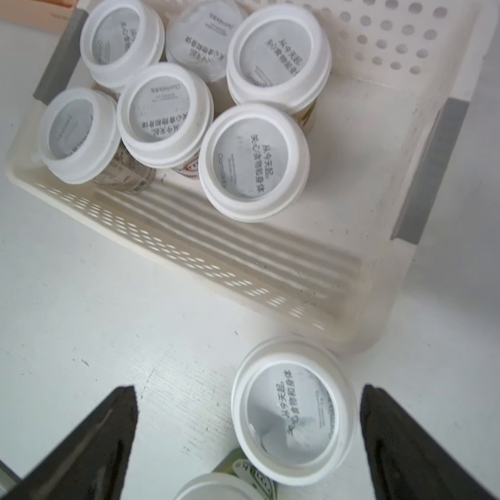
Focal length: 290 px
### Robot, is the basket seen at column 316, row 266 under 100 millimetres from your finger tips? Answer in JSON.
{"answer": false}

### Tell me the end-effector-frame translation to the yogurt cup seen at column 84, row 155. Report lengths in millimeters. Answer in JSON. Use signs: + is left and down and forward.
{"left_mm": 118, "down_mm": -41, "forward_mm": 153}

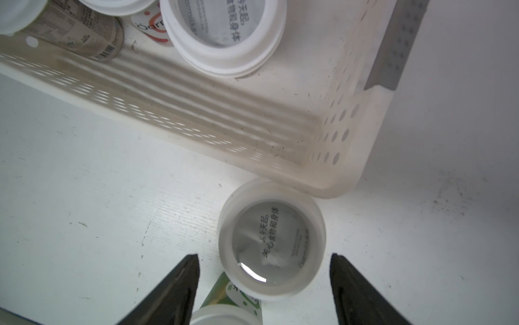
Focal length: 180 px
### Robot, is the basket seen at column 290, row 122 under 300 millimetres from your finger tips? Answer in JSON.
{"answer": true}

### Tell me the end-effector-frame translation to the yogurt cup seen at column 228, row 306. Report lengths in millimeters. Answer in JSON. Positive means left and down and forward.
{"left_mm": 24, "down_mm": 53, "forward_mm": 9}

